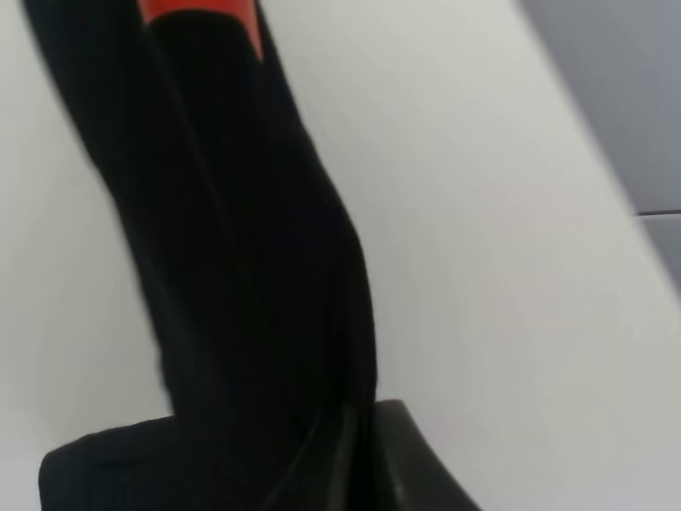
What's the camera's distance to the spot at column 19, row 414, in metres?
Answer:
Somewhere near 0.313 m.
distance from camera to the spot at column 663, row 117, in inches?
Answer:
Depth: 18.3 in.
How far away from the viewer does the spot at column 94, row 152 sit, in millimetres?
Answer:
320 mm from the camera.
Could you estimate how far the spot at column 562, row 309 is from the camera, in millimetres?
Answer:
450 mm.
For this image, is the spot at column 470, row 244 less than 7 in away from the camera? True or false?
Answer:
False
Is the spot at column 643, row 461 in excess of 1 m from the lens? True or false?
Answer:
False
